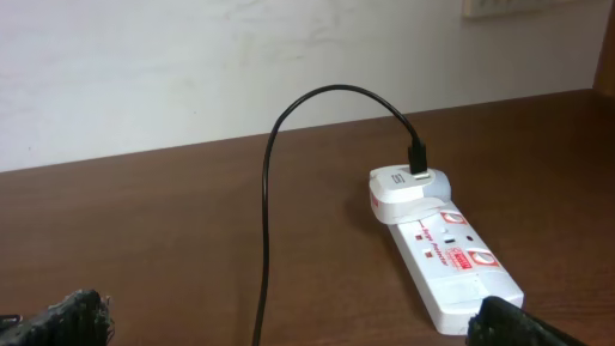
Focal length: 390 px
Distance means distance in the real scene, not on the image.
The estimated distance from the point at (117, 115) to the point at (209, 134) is 14.1 cm.
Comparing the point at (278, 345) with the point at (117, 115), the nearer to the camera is the point at (278, 345).
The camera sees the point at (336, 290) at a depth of 32.8 cm.
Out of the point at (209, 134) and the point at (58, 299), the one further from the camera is the point at (209, 134).
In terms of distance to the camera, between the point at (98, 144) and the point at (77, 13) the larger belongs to the point at (98, 144).
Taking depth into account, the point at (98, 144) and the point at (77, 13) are 19.3 cm apart.
